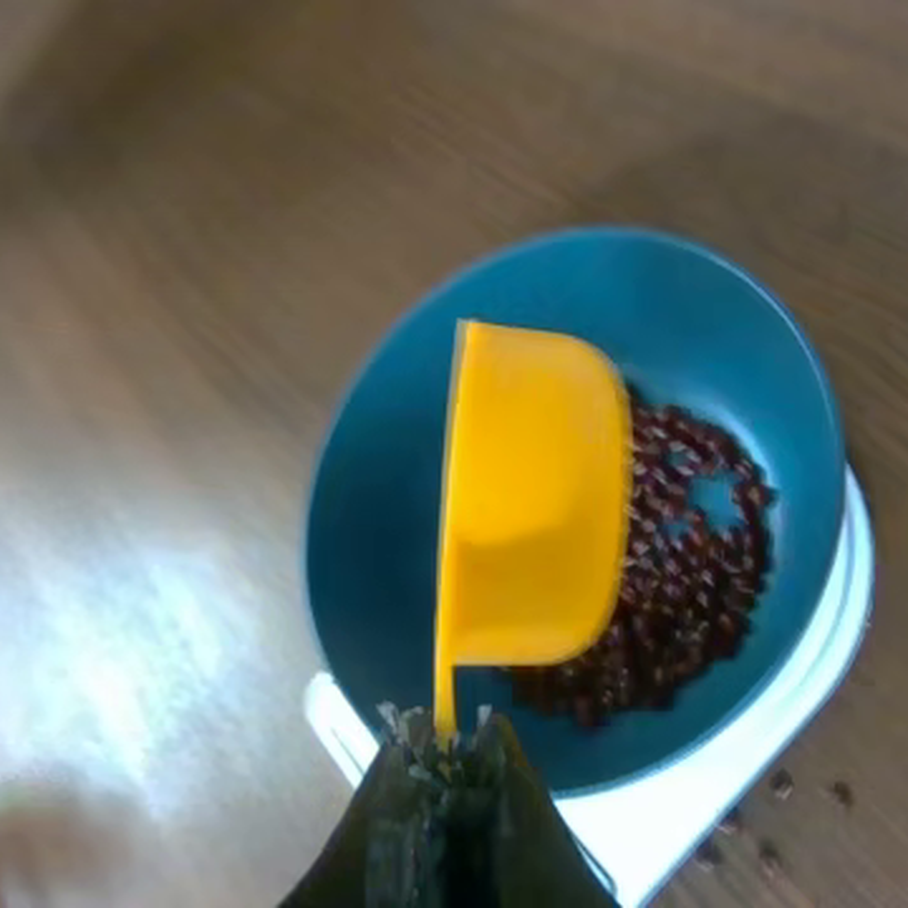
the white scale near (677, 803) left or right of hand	right
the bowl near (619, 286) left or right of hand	right
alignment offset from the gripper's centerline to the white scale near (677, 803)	68mm to the right; 141mm down
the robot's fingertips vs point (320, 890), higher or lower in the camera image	higher
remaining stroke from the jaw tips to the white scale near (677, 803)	121mm
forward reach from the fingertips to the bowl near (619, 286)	194mm
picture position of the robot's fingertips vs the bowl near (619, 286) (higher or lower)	lower
